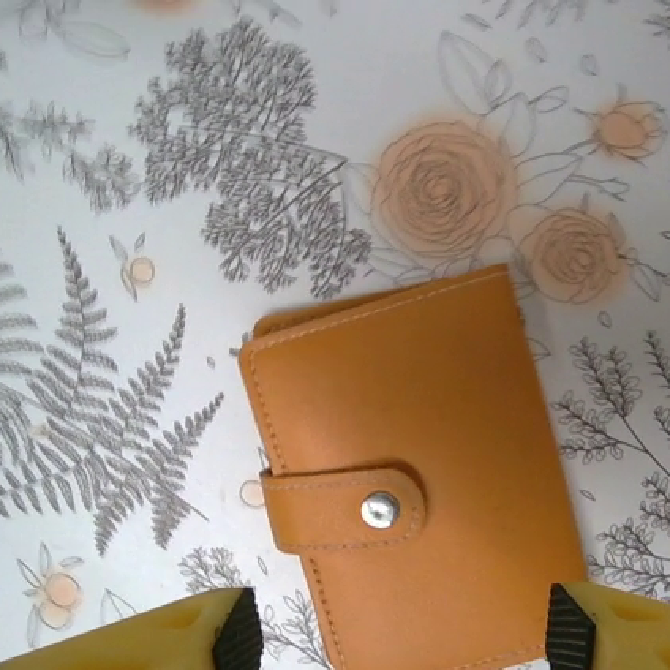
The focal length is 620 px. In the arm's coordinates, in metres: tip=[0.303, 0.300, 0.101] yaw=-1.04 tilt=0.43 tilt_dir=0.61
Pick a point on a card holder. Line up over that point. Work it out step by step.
Card holder: at (402, 474)
Going straight down, the gripper lands at: (412, 512)
Gap right in the image ~ -0.003 m
Gap up in the image ~ 0.011 m
Image right, in the arm's axes = (cos(yaw), sin(yaw)) = (cos(-1.04), sin(-1.04)) = (0.506, -0.862)
Image up, in the arm's axes = (-sin(yaw), cos(yaw)) = (0.862, 0.506)
Move = gap right * image right + gap up * image up = -0.003 * (0.506, -0.862) + 0.011 * (0.862, 0.506) = (0.008, 0.008) m
Target = tip + move = (0.303, 0.300) + (0.008, 0.008) = (0.311, 0.308) m
Length of the move = sqrt(0.008**2 + 0.008**2) = 0.011 m
Lined up already (within 0.02 m)? 0.011 < 0.02, so yes
